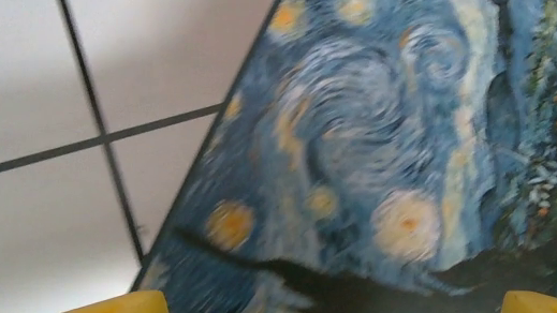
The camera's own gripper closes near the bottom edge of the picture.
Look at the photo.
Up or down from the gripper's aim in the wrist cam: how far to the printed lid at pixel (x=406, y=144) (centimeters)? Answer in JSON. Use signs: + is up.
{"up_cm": 1.3}
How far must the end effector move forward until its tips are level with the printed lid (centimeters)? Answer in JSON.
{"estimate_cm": 6.0}
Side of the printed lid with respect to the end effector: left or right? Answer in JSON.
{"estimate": "right"}
